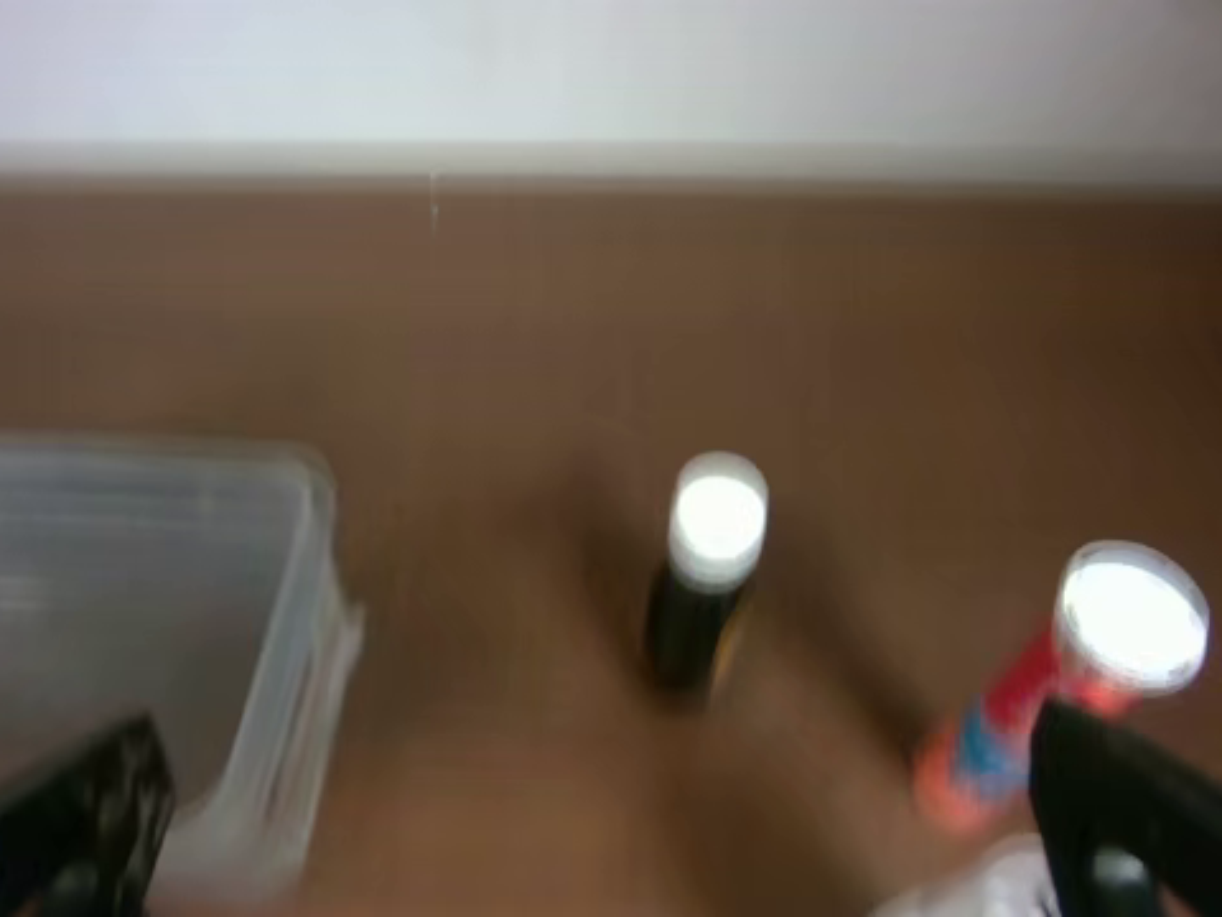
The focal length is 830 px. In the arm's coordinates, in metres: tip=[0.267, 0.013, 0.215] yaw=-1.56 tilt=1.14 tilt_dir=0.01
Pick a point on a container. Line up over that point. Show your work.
Container: pixel (21, 587)
Going straight down, the gripper lands: below the picture
Gap right in the picture ≈ -0.247 m
Gap up in the picture ≈ 0.158 m
Picture right, in the arm's axes = (cos(yaw), sin(yaw)) = (cos(-1.56), sin(-1.56)) = (0.011, -1.000)
Picture up, in the arm's axes = (-sin(yaw), cos(yaw)) = (1.000, 0.011)
Move = gap right * picture right + gap up * picture up = -0.247 * (0.011, -1.000) + 0.158 * (1.000, 0.011) = (0.155, 0.249) m
Goal = tip + move = (0.267, 0.013) + (0.155, 0.249) = (0.422, 0.262) m
Distance to move = sqrt(0.155^2 + 0.249^2) = 0.293 m
Already lined up (within 0.02 m)? 0.293 >= 0.02, so no
